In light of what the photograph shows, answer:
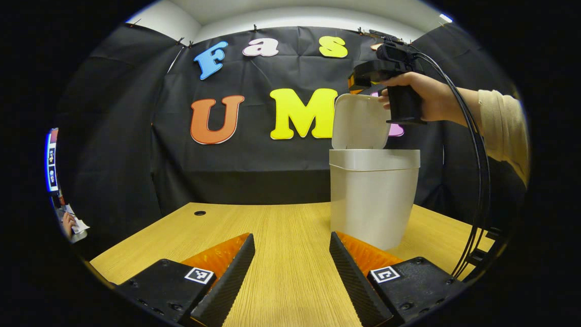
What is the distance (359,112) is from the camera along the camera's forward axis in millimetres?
381

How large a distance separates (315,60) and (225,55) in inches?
21.01

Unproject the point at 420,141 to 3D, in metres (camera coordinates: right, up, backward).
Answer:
(0.747, 0.150, -0.706)

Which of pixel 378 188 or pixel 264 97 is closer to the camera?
pixel 378 188

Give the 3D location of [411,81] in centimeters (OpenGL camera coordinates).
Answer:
(19.0, 15.0, -17.1)

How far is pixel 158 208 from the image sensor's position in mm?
665

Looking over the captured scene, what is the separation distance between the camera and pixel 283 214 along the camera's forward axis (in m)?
0.557

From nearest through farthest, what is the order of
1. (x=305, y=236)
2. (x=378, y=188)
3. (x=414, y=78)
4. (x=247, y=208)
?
(x=414, y=78) < (x=378, y=188) < (x=305, y=236) < (x=247, y=208)

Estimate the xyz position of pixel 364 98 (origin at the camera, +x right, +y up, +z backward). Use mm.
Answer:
(187, 191, -357)

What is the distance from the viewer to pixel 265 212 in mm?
575

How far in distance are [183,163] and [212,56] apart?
0.734 meters

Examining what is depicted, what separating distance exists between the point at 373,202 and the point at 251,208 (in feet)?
1.603

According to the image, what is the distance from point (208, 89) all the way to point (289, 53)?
0.510 meters

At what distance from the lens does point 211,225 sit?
17.12 inches

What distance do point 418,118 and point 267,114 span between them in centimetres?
65.2

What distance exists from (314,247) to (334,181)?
0.621 ft

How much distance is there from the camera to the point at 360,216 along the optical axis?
0.267 metres

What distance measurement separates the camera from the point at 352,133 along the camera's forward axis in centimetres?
41.6

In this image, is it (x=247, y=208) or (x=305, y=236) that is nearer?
(x=305, y=236)

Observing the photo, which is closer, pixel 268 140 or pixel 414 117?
pixel 414 117

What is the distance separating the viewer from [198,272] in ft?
0.204

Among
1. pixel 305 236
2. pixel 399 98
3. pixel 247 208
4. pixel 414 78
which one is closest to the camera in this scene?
pixel 414 78

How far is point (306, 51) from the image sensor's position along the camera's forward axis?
0.737 m
